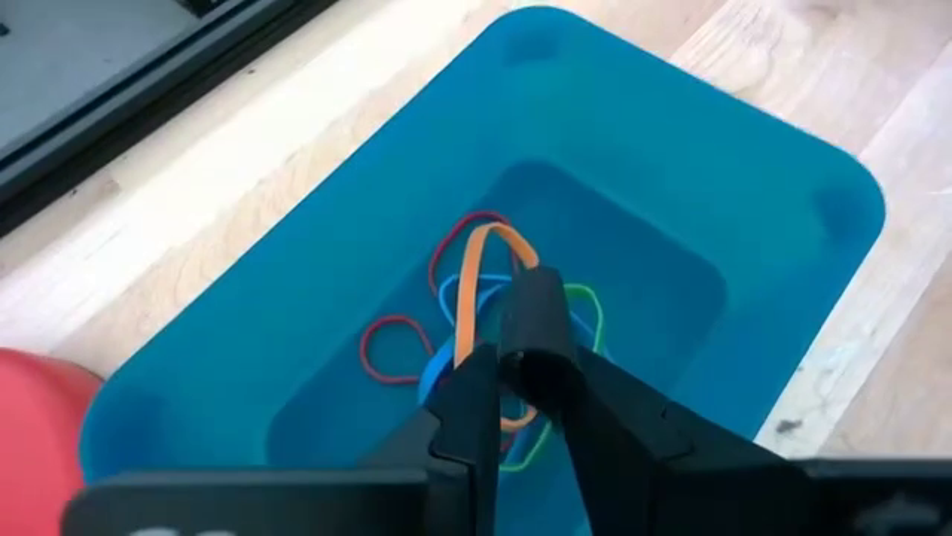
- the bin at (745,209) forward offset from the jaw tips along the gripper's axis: 64 mm
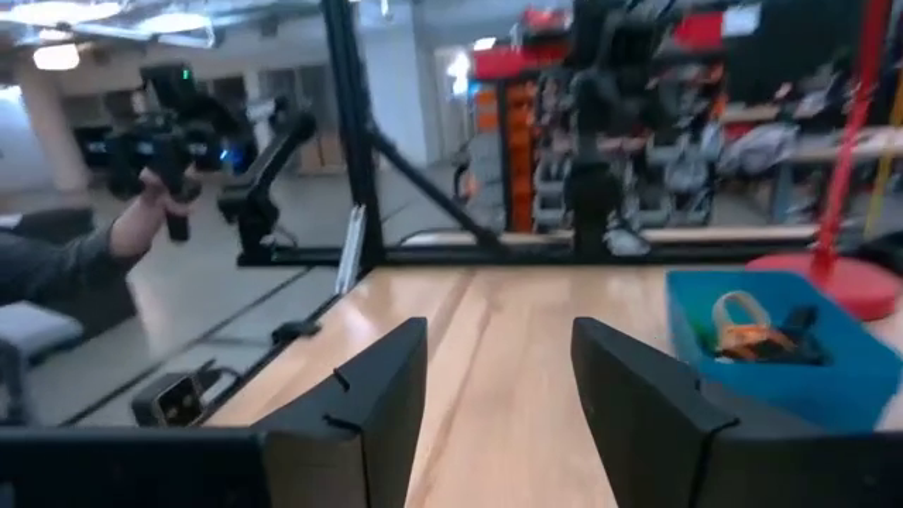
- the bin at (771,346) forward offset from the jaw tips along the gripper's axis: 235 mm
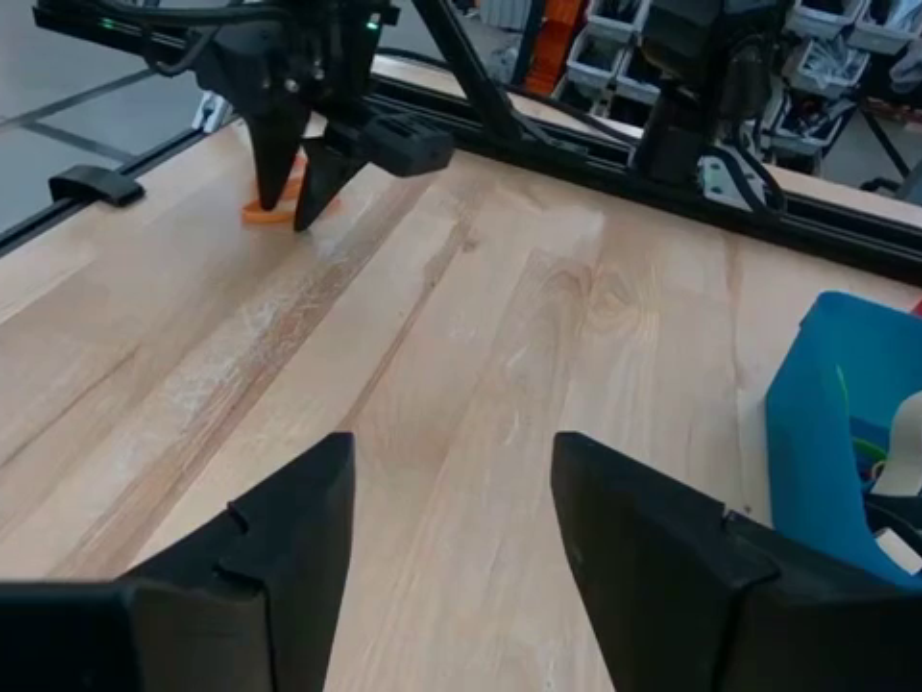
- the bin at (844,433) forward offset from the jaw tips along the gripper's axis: 122 mm
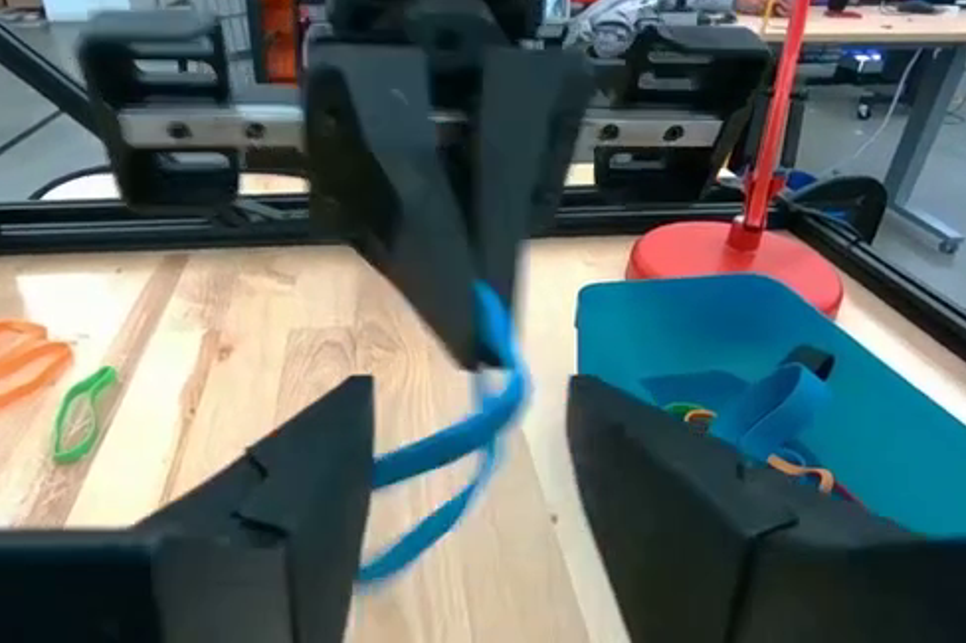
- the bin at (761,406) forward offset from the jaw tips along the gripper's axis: 203 mm
